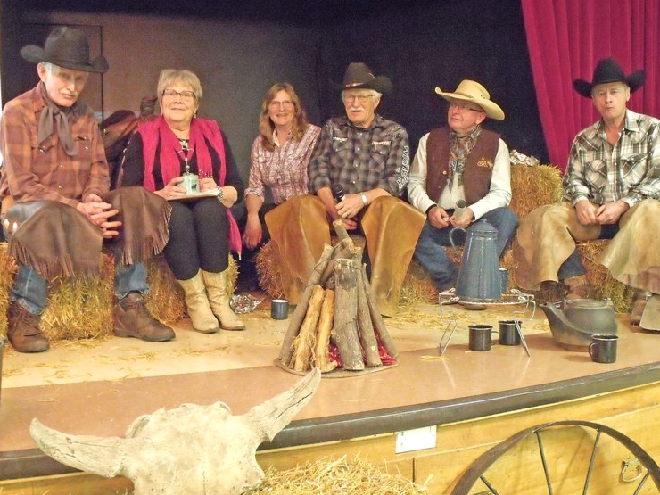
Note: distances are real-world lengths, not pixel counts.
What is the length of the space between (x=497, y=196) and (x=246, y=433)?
7.89 ft

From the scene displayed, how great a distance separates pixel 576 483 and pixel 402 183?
186cm

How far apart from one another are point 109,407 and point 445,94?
2.50 metres

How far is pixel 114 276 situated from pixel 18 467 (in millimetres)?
1472

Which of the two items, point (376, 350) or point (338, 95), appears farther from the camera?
point (338, 95)

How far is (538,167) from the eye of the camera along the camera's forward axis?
4.35 metres

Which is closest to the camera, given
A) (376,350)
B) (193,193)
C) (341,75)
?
(376,350)

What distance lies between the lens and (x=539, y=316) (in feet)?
12.7

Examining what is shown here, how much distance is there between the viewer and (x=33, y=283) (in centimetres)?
312

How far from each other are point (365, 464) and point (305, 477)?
198 millimetres

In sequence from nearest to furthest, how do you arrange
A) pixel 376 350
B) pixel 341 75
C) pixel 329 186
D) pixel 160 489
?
pixel 160 489, pixel 376 350, pixel 329 186, pixel 341 75

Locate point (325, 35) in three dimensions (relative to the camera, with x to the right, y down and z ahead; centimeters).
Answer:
(-4, -155, 578)

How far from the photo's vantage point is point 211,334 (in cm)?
341

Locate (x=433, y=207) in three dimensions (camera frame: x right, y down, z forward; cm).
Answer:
(53, -21, 405)

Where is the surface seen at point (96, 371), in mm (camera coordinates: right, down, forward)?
(-827, 440, 2814)

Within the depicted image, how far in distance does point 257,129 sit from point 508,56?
1.93 meters

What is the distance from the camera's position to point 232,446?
2012 mm

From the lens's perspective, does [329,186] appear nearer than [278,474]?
No

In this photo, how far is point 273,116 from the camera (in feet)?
14.0

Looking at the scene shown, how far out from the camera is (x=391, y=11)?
17.3 feet

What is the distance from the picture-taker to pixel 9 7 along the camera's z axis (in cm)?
486

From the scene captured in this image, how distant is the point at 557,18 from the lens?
4.46 m

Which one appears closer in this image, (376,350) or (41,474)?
(41,474)
